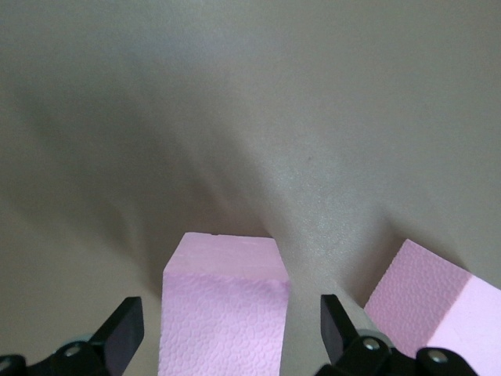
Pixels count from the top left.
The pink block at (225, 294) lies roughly 0.026 m from the fingertips.
